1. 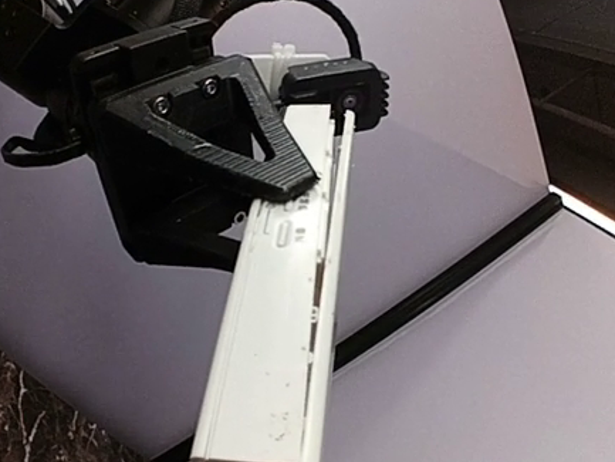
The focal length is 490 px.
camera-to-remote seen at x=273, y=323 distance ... 107mm
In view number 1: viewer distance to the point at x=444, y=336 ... 814mm
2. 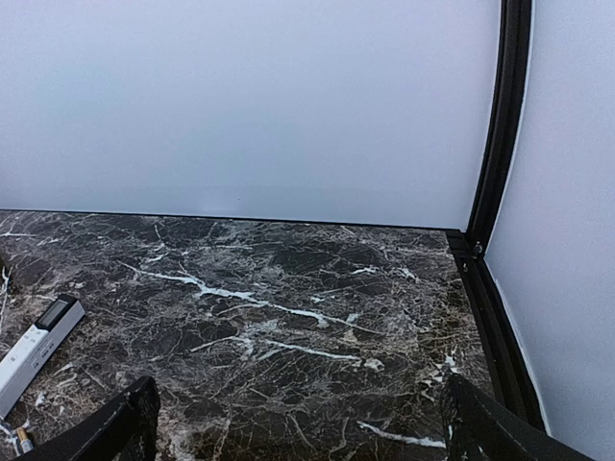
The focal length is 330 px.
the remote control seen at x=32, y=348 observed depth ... 228mm
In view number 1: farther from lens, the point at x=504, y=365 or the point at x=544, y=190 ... The point at x=544, y=190
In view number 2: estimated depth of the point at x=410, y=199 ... 446mm
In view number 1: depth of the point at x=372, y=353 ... 863mm
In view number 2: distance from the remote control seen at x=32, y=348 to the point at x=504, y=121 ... 583mm
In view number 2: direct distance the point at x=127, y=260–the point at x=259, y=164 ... 220mm
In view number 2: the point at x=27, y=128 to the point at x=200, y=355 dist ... 570mm
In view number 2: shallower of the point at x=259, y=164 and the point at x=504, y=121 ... The point at x=504, y=121
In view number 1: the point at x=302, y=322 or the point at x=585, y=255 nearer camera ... The point at x=302, y=322
